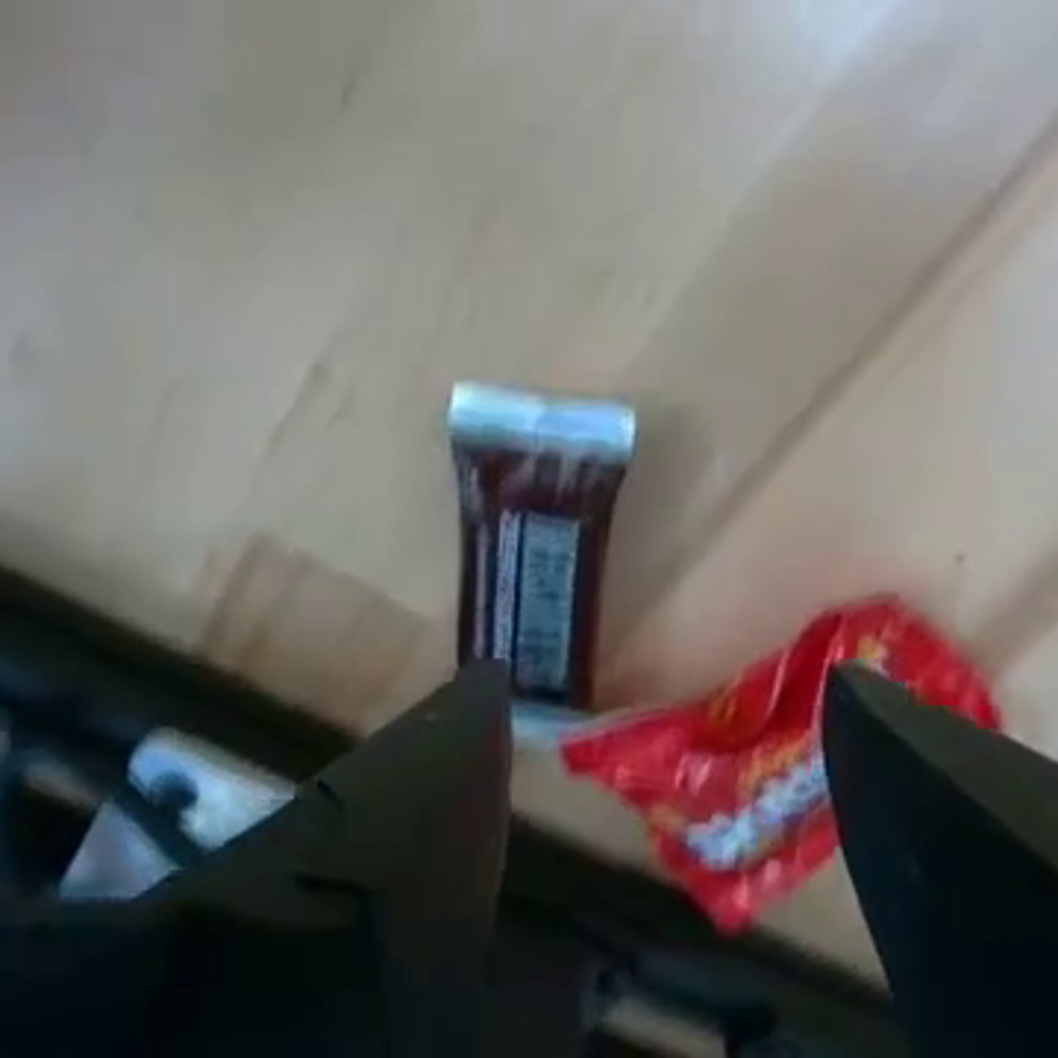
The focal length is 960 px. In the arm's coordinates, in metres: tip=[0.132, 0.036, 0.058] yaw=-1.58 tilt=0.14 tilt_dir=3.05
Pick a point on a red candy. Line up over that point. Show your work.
Red candy: pixel (792, 753)
Spot straight below the gripper: (646, 463)
Gap right in the picture ~ 0.028 m
Gap up in the picture ~ -0.053 m
Picture right, in the arm's axes = (cos(yaw), sin(yaw)) = (cos(-1.58), sin(-1.58)) = (-0.009, -1.000)
Picture up, in the arm's axes = (-sin(yaw), cos(yaw)) = (1.000, -0.009)
Move = gap right * picture right + gap up * picture up = 0.028 * (-0.009, -1.000) + (-0.053) * (1.000, -0.009) = (-0.053, -0.028) m
Target = tip + move = (0.132, 0.036) + (-0.053, -0.028) = (0.079, 0.008) m
Distance to move = sqrt((-0.053)**2 + (-0.028)**2) = 0.060 m
Lined up to begin with (within 0.02 m)? 0.060 >= 0.02, so no
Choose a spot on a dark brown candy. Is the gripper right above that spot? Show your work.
Dark brown candy: pixel (539, 551)
Spot straight below the gripper: (646, 463)
Gap right in the picture ~ -0.019 m
Gap up in the picture ~ -0.011 m
Picture right, in the arm's axes = (cos(yaw), sin(yaw)) = (cos(-1.58), sin(-1.58)) = (-0.009, -1.000)
Picture up, in the arm's axes = (-sin(yaw), cos(yaw)) = (1.000, -0.009)
Move = gap right * picture right + gap up * picture up = -0.019 * (-0.009, -1.000) + (-0.011) * (1.000, -0.009) = (-0.011, 0.019) m
Target = tip + move = (0.132, 0.036) + (-0.011, 0.019) = (0.121, 0.055) m
Distance to move = sqrt((-0.011)**2 + 0.019**2) = 0.022 m
Lined up (within 0.02 m)? 0.022 >= 0.02, so no
